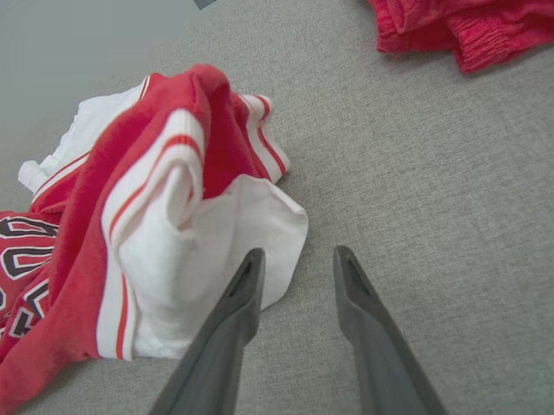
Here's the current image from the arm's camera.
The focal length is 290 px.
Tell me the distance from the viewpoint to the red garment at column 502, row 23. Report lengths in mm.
I'd say 118 mm.
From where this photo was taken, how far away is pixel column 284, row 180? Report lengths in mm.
About 162 mm.
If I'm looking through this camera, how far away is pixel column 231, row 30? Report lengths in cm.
25 cm.
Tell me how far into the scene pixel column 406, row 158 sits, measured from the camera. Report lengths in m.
Depth: 0.14 m.
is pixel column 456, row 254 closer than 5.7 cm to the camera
No
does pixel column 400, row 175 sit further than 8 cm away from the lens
Yes
